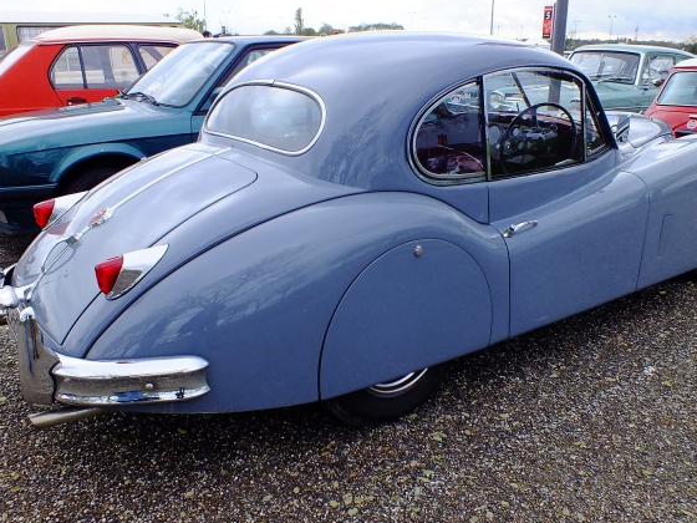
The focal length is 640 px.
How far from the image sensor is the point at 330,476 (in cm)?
256

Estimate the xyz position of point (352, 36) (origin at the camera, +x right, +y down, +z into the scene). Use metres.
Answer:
(0.02, -1.13, 3.20)

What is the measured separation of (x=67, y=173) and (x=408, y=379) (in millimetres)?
3246

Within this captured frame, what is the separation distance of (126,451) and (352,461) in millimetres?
953

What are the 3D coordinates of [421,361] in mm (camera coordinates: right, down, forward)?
(302, 414, 2637)

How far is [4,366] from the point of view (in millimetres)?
3366

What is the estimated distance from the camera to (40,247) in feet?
9.65

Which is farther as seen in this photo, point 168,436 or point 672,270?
point 672,270

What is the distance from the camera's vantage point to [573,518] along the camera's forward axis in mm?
2331

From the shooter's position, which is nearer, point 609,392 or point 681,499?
point 681,499

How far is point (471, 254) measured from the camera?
2.68 metres

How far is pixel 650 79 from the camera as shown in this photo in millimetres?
9112

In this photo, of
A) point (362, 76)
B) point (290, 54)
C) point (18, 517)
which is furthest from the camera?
point (290, 54)

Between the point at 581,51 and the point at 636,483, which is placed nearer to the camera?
the point at 636,483

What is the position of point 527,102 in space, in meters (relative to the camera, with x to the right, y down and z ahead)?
(0.88, -0.78, 3.11)

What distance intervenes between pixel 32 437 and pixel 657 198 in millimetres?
3334

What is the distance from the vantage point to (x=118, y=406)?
7.29 ft

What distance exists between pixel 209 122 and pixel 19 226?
6.96ft

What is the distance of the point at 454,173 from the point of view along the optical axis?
2.82m

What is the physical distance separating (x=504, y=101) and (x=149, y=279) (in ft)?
5.94

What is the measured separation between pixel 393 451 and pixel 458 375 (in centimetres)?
74

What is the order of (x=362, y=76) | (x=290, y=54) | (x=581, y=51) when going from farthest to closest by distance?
(x=581, y=51), (x=290, y=54), (x=362, y=76)

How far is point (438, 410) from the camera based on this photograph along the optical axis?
3002 millimetres
